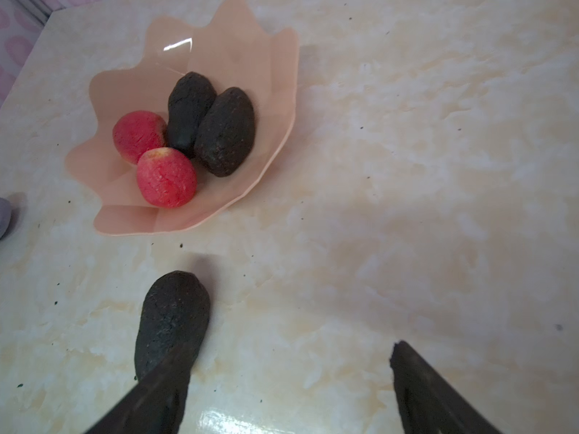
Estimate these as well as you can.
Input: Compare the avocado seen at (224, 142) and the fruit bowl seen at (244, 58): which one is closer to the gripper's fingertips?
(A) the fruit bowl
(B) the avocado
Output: B
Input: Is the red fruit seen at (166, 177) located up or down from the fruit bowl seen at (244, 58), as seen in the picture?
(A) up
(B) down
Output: B
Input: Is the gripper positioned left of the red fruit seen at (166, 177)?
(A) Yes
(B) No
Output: B
